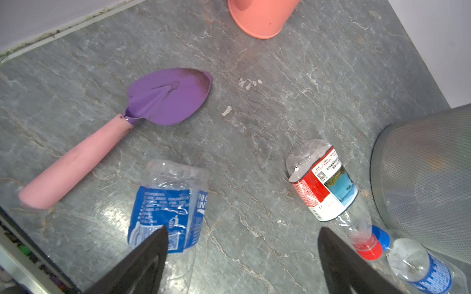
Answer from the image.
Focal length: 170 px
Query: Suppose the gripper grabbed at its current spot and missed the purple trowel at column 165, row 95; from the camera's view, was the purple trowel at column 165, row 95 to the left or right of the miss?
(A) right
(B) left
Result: (B) left
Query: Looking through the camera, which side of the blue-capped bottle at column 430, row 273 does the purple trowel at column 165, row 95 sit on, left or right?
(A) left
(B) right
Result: (A) left
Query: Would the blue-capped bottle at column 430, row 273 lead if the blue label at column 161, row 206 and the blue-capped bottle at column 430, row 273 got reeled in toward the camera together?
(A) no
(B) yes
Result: (A) no
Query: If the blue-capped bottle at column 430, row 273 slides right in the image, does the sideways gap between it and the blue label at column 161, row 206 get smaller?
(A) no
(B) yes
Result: (A) no
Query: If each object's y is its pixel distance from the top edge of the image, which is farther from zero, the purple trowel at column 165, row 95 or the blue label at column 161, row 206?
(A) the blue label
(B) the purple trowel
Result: (A) the blue label
